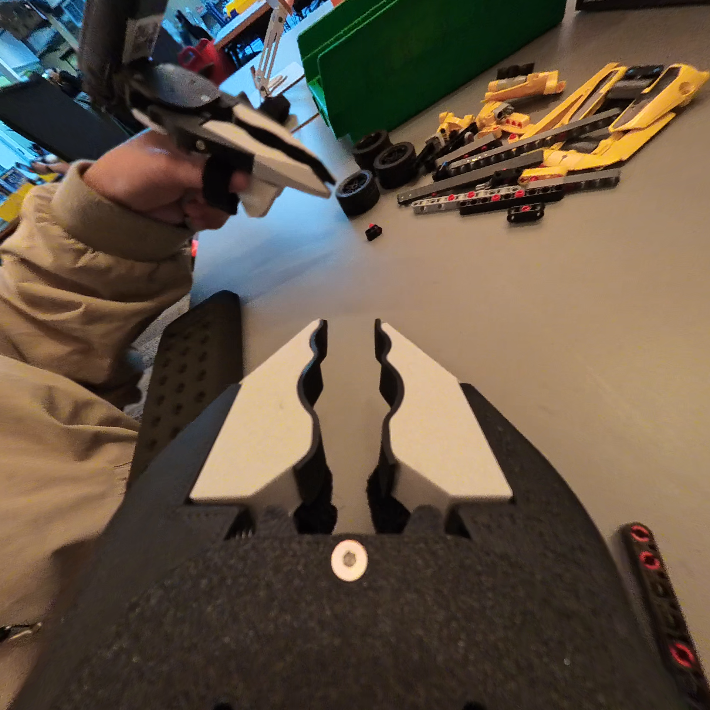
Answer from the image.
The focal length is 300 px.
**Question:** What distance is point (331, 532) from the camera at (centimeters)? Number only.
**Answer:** 16.2

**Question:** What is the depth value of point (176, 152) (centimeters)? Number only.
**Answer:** 23.2

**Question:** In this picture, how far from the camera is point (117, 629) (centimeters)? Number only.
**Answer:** 4.2

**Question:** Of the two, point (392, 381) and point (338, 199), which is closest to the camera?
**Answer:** point (392, 381)

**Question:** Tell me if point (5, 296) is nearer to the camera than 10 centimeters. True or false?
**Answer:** False

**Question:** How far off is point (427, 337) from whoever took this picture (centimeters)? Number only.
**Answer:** 20.1

